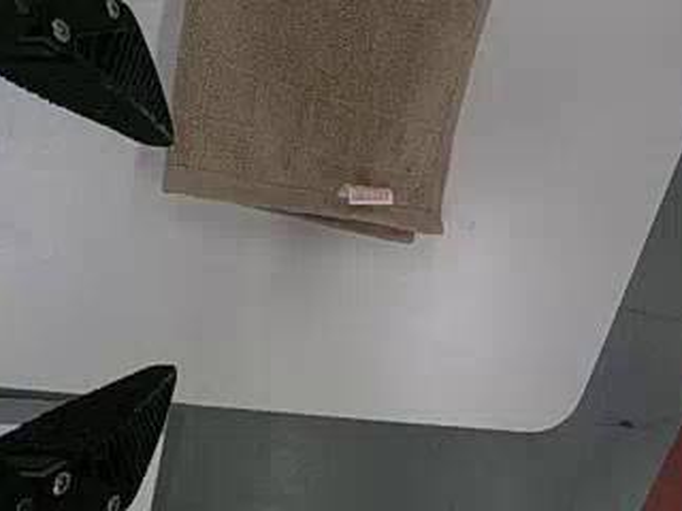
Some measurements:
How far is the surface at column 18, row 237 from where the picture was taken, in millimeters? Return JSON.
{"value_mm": 254}

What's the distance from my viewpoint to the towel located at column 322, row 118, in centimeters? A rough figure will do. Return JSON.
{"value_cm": 27}

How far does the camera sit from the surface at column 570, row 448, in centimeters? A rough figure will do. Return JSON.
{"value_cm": 160}

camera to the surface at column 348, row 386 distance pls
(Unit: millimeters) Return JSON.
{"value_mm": 332}

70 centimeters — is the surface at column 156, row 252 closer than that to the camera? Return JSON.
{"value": true}

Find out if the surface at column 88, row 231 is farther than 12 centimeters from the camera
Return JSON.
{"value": true}

